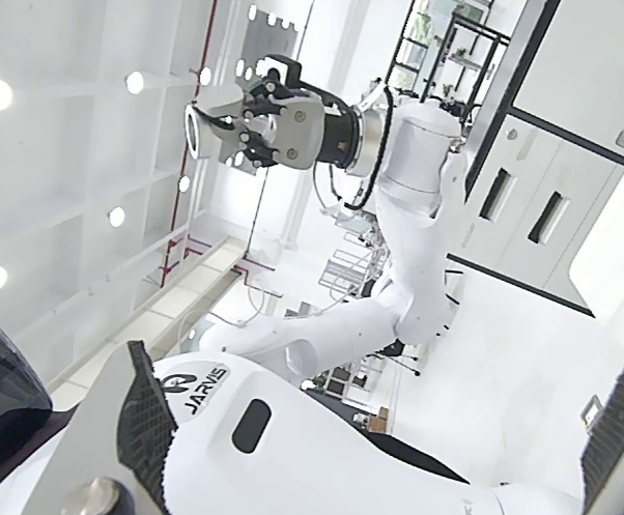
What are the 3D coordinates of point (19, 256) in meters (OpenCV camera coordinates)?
(-2.614, 0.029, 4.965)

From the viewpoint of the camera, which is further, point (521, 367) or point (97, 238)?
point (97, 238)

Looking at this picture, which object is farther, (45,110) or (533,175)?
(45,110)

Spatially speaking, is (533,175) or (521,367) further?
(521,367)

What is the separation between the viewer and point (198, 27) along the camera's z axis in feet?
20.515

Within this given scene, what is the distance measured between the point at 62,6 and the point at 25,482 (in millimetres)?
4927

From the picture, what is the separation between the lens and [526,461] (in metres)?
2.344

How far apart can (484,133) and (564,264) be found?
0.368 meters

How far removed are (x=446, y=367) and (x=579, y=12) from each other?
3.650 metres

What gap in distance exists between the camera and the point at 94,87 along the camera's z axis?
5.105 m

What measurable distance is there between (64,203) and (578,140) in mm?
5106

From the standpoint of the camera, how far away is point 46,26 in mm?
4442

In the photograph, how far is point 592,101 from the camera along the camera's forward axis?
0.970 metres

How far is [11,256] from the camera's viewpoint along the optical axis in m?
4.901

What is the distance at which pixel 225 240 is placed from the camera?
23.174ft

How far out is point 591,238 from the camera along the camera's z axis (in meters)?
0.859

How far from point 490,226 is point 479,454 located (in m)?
2.370

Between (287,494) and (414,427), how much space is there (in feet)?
13.618

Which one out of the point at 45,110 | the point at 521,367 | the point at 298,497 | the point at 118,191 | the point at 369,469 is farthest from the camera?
the point at 118,191

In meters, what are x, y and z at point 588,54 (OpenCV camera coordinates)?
(0.529, -0.405, 0.941)

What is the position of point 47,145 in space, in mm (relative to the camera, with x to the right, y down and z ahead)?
(-2279, -925, 4851)

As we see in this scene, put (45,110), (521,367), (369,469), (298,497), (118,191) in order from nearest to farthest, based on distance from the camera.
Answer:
(298,497) → (369,469) → (521,367) → (45,110) → (118,191)

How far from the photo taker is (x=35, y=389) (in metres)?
0.550
